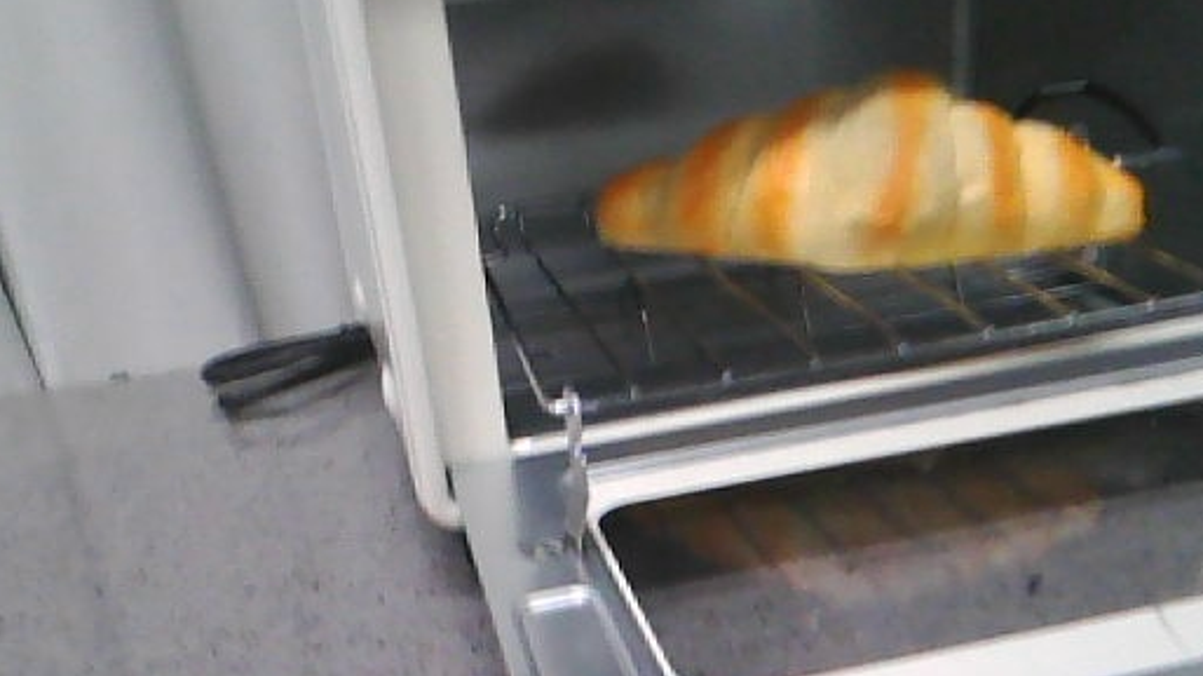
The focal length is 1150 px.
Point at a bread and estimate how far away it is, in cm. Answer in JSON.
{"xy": [892, 172], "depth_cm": 31.1}
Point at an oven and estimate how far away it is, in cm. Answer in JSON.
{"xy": [948, 550], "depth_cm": 33.4}
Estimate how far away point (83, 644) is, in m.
0.349
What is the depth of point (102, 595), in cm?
37.6
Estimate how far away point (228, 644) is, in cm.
33.8
